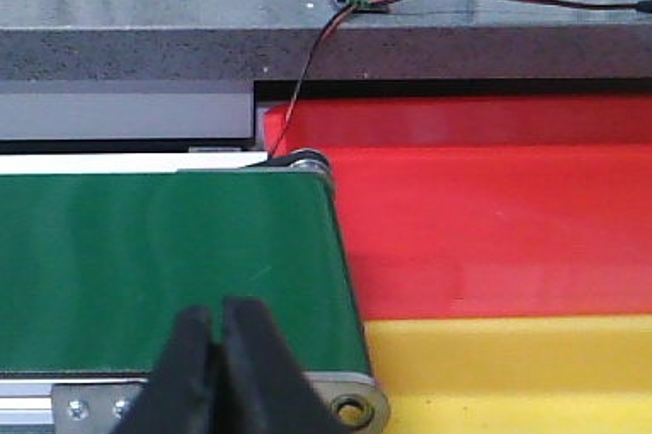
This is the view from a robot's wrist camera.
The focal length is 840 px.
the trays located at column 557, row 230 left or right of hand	Right
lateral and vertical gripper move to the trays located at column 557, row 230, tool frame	Right 8 in / down 6 in
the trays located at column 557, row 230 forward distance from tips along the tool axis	14 in
